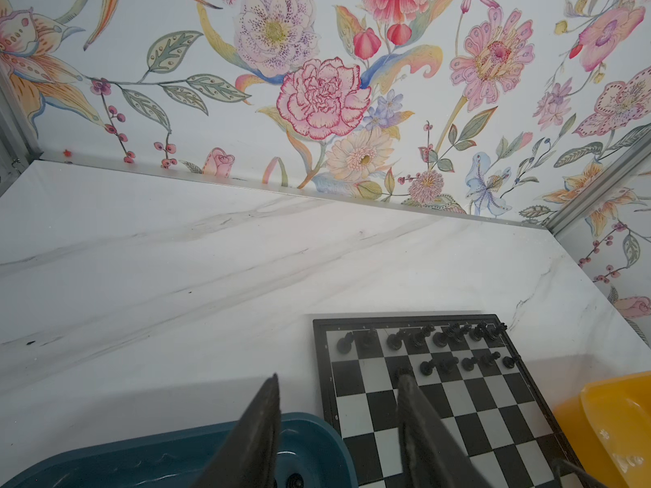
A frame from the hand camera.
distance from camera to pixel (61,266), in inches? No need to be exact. 13in
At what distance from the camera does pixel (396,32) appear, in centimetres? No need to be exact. 41cm
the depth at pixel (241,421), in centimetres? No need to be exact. 8cm
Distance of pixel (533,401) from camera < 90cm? yep
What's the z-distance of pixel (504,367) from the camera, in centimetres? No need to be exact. 39cm
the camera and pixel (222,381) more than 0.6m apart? nope
